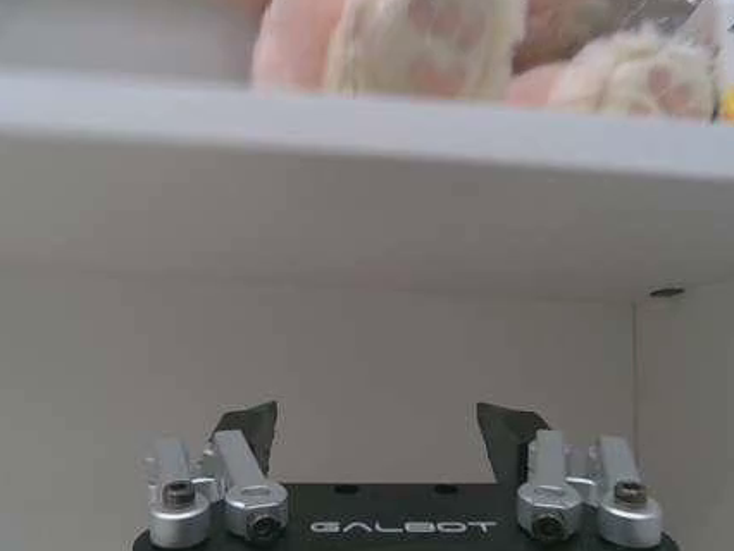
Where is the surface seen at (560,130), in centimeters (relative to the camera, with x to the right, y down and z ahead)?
(5.5, -4.1, 19.1)

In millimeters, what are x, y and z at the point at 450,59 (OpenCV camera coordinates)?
(28, -72, 225)

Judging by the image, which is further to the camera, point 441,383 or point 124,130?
point 441,383

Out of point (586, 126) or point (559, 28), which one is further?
point (559, 28)

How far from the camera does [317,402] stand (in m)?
0.443

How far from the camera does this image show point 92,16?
1.604 ft

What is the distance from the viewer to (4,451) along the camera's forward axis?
0.429 m

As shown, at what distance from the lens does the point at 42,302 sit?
43.9 cm

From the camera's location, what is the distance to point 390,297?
1.451ft

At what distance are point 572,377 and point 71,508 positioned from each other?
1.103 feet

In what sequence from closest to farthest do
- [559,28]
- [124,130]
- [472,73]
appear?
[124,130] < [472,73] < [559,28]

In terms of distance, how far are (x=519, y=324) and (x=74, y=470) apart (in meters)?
0.305

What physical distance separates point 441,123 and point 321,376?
28.2cm

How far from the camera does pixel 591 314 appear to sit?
1.491 feet

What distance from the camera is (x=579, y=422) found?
0.446 meters

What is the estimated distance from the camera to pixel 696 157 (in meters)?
0.198

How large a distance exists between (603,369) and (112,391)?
32.4cm

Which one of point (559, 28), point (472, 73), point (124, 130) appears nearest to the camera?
point (124, 130)

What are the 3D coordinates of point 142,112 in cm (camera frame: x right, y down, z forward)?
(-6.2, -4.5, 18.4)

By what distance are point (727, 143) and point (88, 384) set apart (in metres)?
0.390

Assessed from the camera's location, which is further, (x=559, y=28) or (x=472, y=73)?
(x=559, y=28)

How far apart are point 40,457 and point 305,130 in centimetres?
35.0

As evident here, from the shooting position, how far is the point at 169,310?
1.445 feet
